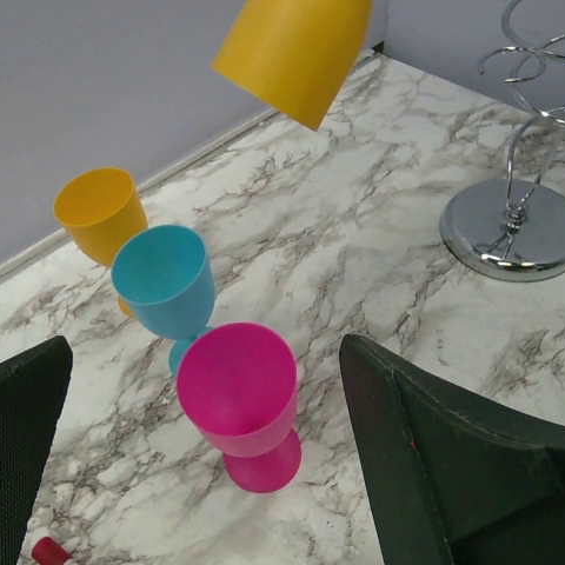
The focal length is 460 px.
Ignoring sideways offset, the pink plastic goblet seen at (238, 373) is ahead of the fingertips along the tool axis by 0.100 m.
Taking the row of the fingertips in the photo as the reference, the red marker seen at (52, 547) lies below it.
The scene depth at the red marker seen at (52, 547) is 0.405 m.
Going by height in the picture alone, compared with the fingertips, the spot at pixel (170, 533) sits lower.
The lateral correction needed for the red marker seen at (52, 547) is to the left.
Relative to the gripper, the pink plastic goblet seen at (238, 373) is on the right.
